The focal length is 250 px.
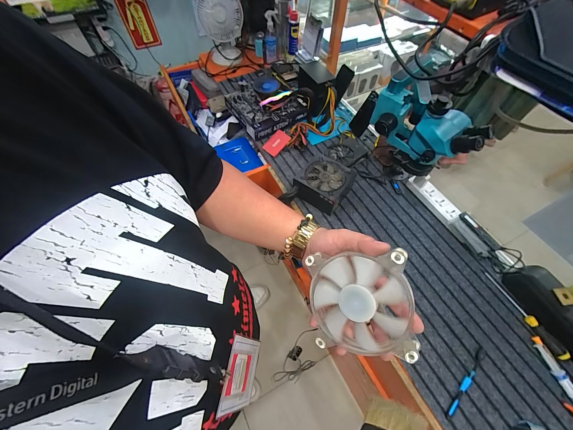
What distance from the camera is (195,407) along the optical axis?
0.281 metres

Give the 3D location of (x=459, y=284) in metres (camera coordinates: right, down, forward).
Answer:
(0.494, 0.199, 0.717)

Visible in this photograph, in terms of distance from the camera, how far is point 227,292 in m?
0.362

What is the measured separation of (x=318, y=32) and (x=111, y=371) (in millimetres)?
1295

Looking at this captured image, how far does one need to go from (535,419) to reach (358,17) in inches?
77.79

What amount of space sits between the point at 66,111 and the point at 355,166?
85.7cm

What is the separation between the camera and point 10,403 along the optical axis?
149 mm

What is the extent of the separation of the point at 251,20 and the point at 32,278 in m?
1.463

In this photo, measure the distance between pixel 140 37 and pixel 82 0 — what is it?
36.1 cm

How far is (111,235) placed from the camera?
0.206 m

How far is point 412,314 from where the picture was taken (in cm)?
28.4

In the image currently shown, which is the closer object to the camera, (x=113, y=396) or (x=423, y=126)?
(x=113, y=396)

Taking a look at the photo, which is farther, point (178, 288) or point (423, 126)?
point (423, 126)

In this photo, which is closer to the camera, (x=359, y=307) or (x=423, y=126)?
(x=359, y=307)

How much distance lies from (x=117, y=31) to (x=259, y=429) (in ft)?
7.568

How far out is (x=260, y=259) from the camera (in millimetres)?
1594

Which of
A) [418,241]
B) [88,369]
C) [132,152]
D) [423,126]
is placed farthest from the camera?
[418,241]

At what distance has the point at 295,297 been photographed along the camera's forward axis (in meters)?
1.434

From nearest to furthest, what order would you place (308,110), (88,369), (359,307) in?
(88,369) < (359,307) < (308,110)

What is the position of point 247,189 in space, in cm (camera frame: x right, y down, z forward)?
(-6.1, -3.9, 38.9)

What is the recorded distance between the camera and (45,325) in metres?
0.173

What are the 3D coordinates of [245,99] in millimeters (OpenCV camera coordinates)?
(-173, -486, 1062)

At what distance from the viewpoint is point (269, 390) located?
4.086 ft
